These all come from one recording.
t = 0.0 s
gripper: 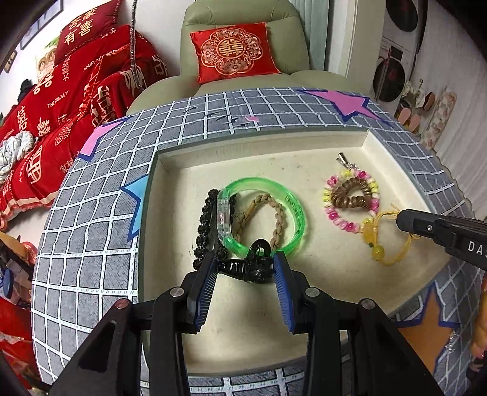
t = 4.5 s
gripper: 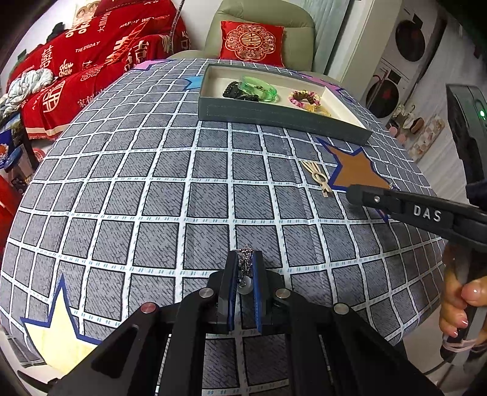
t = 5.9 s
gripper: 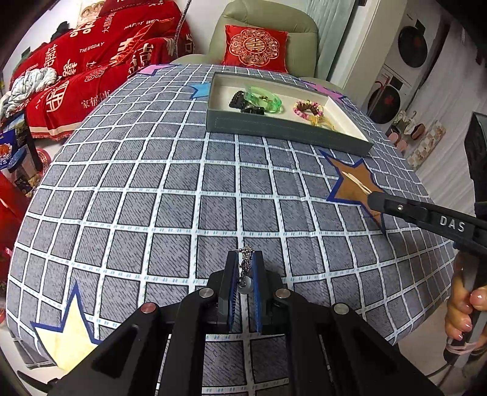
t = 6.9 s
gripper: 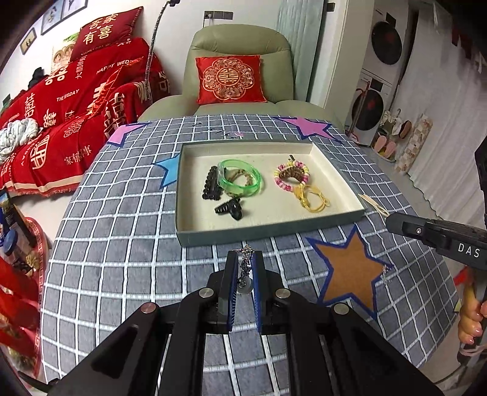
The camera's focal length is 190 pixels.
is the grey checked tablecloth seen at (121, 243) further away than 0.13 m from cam yes
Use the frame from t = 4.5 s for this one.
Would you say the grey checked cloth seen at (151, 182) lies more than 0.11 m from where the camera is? yes
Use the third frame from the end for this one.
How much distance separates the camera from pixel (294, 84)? 0.365 m
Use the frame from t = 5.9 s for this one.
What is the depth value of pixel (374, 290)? 0.150 m
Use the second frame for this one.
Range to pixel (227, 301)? 0.069 m
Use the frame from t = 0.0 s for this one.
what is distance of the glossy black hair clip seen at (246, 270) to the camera 0.123 m
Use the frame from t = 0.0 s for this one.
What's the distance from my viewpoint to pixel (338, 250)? 0.149 m
